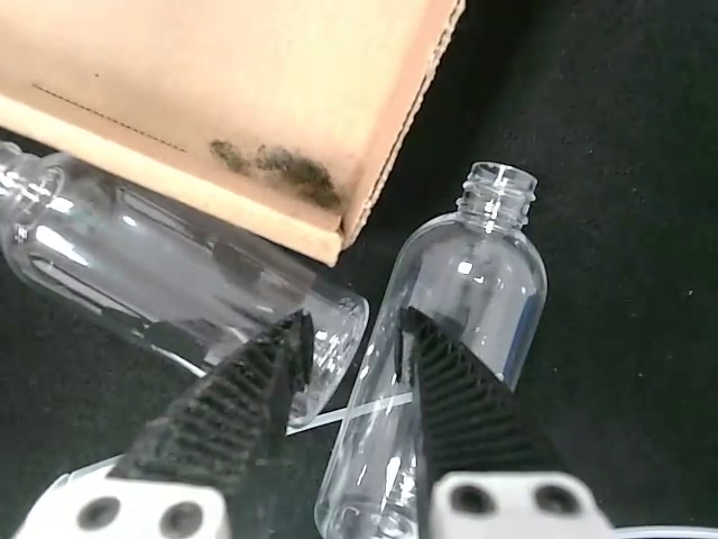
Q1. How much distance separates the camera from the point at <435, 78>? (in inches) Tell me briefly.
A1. The range from the camera to the point at <435, 78> is 6in.

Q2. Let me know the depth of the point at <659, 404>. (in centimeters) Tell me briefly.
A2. The camera sees the point at <659, 404> at a depth of 17cm.

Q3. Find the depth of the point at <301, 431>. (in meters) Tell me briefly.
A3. From the viewpoint of this photo, the point at <301, 431> is 0.16m away.

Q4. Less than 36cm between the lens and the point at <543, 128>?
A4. Yes.

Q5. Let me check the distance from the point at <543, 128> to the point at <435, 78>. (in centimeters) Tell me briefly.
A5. The distance from the point at <543, 128> to the point at <435, 78> is 4cm.

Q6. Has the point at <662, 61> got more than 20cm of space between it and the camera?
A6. No.

